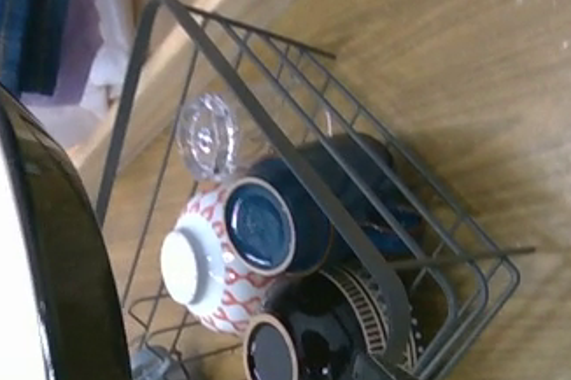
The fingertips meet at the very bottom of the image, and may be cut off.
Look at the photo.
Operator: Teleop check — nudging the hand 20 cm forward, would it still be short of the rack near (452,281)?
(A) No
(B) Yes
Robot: (A)
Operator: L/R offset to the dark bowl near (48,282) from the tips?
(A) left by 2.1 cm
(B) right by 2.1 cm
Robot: (A)
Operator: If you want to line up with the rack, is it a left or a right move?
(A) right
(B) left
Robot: (A)
